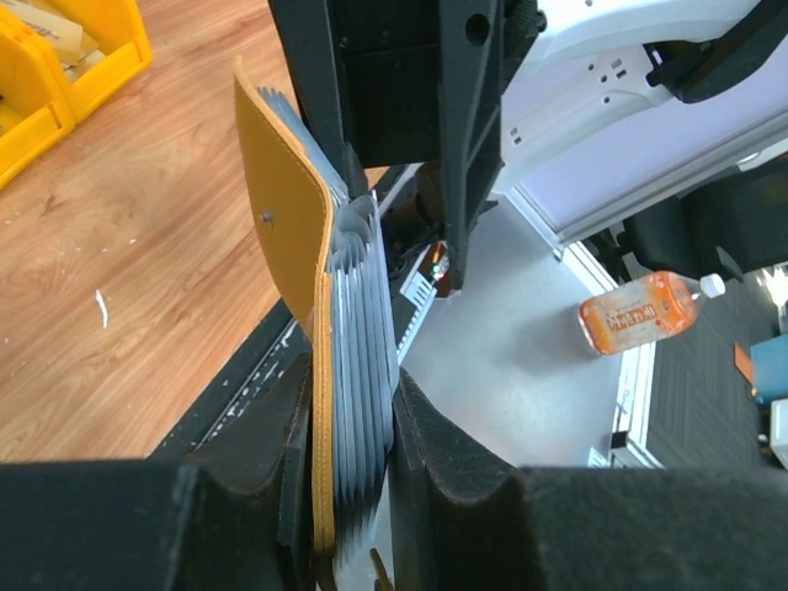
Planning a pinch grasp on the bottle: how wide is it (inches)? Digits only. 3.8
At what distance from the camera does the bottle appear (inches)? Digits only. 31.6
